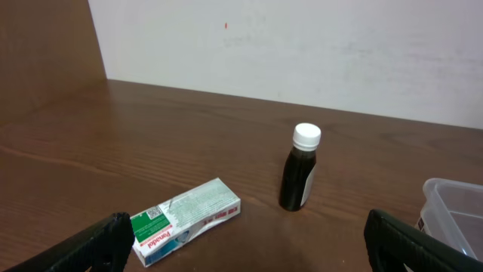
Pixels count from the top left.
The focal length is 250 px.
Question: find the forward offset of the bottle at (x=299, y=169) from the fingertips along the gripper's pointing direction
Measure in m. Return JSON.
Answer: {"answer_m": 0.170}

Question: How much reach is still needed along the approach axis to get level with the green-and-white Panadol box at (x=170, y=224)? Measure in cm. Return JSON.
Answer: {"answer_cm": 11.8}

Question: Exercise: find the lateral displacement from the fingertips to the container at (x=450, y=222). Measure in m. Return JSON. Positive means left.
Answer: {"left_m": -0.158}

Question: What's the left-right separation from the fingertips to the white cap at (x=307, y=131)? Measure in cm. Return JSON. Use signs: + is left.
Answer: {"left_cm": -7.2}

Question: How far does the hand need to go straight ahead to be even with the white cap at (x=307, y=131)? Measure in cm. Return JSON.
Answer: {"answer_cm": 17.7}

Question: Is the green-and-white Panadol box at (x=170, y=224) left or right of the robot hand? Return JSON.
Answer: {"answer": "left"}

